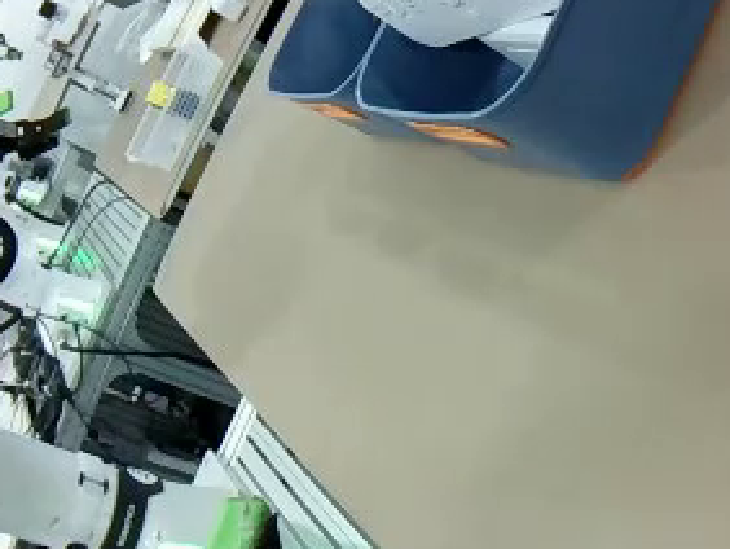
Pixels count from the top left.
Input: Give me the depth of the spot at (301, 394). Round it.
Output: about 0.68 m
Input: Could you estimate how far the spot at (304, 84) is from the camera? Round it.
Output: about 0.77 m
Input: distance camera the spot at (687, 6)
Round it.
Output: about 0.45 m
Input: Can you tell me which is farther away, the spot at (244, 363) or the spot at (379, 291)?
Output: the spot at (244, 363)
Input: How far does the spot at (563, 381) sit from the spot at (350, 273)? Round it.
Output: about 0.27 m
